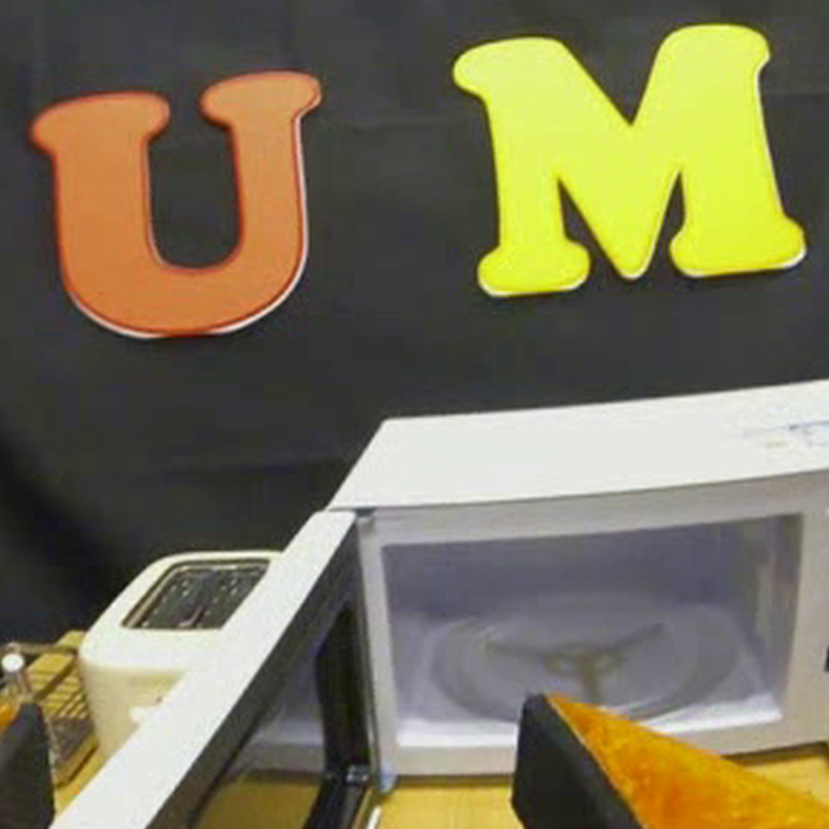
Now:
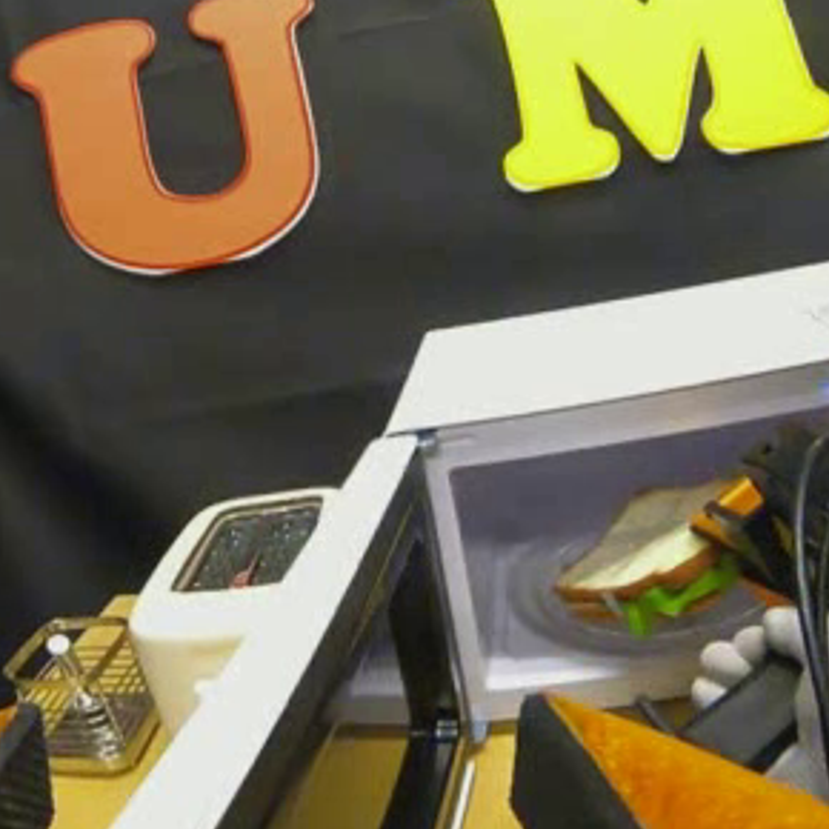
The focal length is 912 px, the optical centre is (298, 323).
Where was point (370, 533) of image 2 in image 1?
[304, 592]
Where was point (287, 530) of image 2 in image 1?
[232, 584]
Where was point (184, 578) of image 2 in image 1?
[134, 617]
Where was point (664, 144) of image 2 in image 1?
[632, 262]
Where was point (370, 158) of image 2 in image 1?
[354, 250]
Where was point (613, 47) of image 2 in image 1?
[595, 164]
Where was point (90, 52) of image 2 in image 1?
[106, 120]
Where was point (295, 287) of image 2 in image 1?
[268, 364]
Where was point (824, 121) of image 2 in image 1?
[788, 251]
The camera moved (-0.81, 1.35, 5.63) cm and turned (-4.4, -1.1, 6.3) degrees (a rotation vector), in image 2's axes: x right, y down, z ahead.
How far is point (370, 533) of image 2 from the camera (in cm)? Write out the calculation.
In image 1: (304, 592)
Lens distortion: too large to triangulate
Depth ≈ 35.6 cm
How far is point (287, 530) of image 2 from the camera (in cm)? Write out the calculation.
In image 1: (232, 584)
Lens distortion: too large to triangulate
Depth ≈ 57.1 cm
